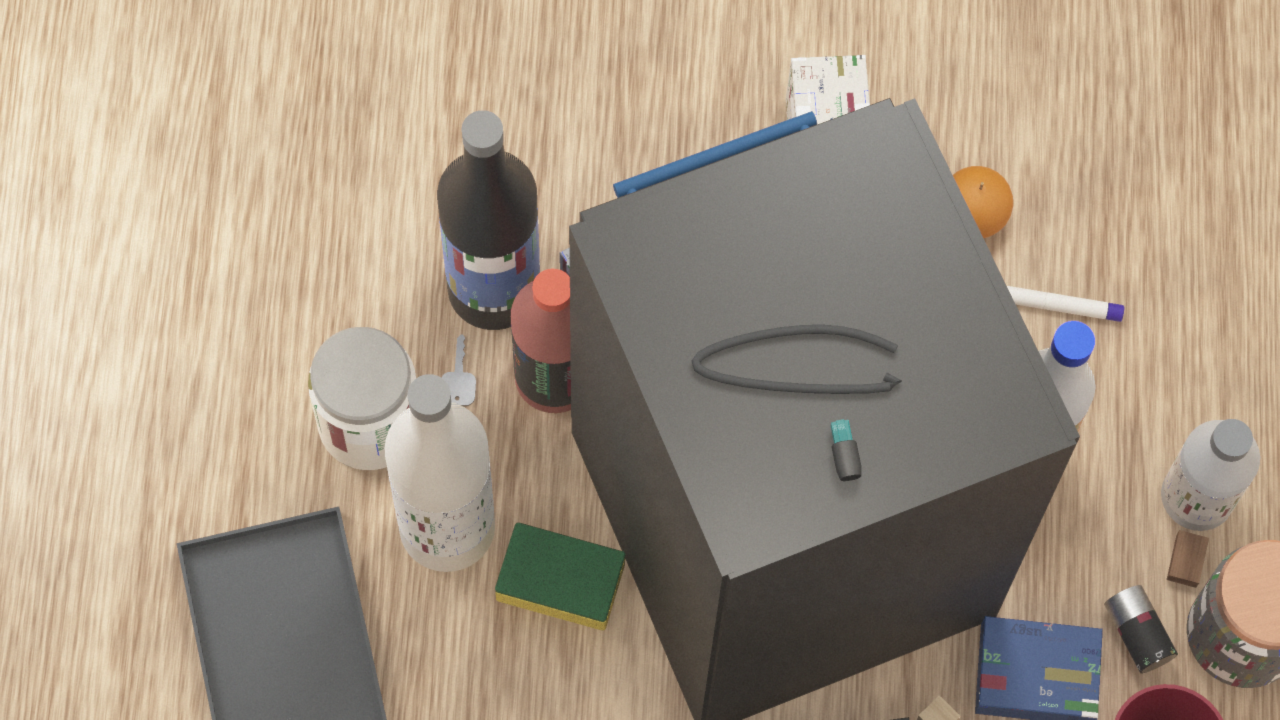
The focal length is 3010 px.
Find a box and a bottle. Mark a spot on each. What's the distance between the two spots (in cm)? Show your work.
Box: at (1038, 670), depth ≈ 231.9 cm
Bottle: at (487, 225), depth ≈ 225.7 cm
Offset across the image ≈ 54.2 cm
Depth offset = 231.9 − 225.7 = 6.2 cm
Straight-line distance = √(offset across the image² + depth offset²) = √(54.2² + 6.2²) = 54.6 cm
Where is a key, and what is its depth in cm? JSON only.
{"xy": [461, 379], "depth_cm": 242.3}
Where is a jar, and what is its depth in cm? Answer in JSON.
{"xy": [359, 393], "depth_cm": 229.6}
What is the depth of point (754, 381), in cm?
197.9
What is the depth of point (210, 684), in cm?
232.9
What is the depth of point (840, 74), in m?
2.443
